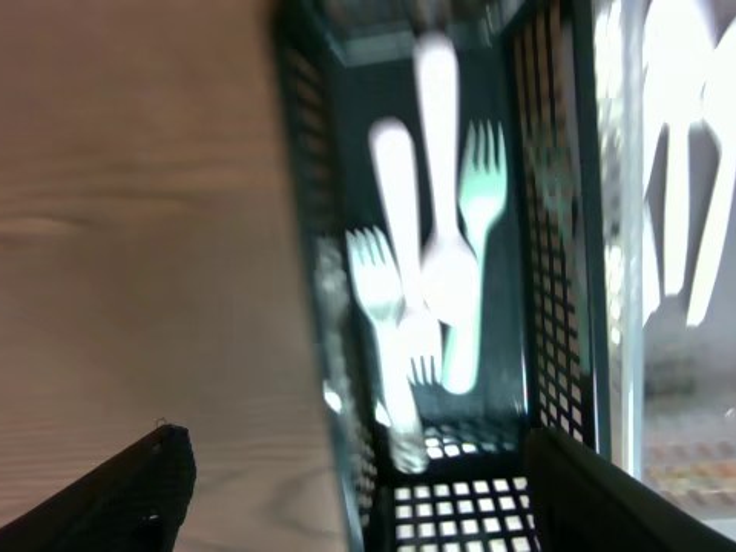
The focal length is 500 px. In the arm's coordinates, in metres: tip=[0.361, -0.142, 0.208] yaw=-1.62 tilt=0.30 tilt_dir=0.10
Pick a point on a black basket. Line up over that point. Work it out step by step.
Black basket: pixel (457, 506)
Going straight down, the gripper lands at: (365, 274)
Gap right in the image: about 0.058 m
Gap up in the image: about -0.135 m
Image right, in the arm's axes = (cos(yaw), sin(yaw)) = (cos(-1.62), sin(-1.62)) = (-0.049, -0.999)
Image up, in the arm's axes = (-sin(yaw), cos(yaw)) = (0.999, -0.049)
Move = gap right * image right + gap up * image up = 0.058 * (-0.049, -0.999) + (-0.135) * (0.999, -0.049) = (-0.138, -0.051) m
Goal = tip + move = (0.361, -0.142) + (-0.138, -0.051) = (0.223, -0.193) m
Distance to move = sqrt((-0.138)^2 + (-0.051)^2) = 0.147 m
Already lined up (within 0.02 m)? 0.147 >= 0.02, so no
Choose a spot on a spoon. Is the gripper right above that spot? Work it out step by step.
Spoon: pixel (450, 267)
Going straight down, the gripper lands at: (365, 274)
Gap right in the image: about 0.050 m
Gap up in the image: about 0.006 m
Image right, in the arm's axes = (cos(yaw), sin(yaw)) = (cos(-1.62), sin(-1.62)) = (-0.049, -0.999)
Image up, in the arm's axes = (-sin(yaw), cos(yaw)) = (0.999, -0.049)
Move = gap right * image right + gap up * image up = 0.050 * (-0.049, -0.999) + 0.006 * (0.999, -0.049) = (0.004, -0.050) m
Goal = tip + move = (0.361, -0.142) + (0.004, -0.050) = (0.365, -0.192) m
Distance to move = sqrt(0.004^2 + (-0.050)^2) = 0.050 m
Lined up (within 0.02 m)? 0.050 >= 0.02, so no
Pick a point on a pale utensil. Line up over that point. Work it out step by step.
Pale utensil: pixel (485, 155)
Going straight down, the gripper lands at: (365, 274)
Gap right in the image: about 0.069 m
Gap up in the image: about 0.072 m
Image right, in the arm's axes = (cos(yaw), sin(yaw)) = (cos(-1.62), sin(-1.62)) = (-0.049, -0.999)
Image up, in the arm's axes = (-sin(yaw), cos(yaw)) = (0.999, -0.049)
Move = gap right * image right + gap up * image up = 0.069 * (-0.049, -0.999) + 0.072 * (0.999, -0.049) = (0.069, -0.072) m
Goal = tip + move = (0.361, -0.142) + (0.069, -0.072) = (0.430, -0.214) m
Distance to move = sqrt(0.069^2 + (-0.072)^2) = 0.100 m
Already lined up (within 0.02 m)? 0.100 >= 0.02, so no
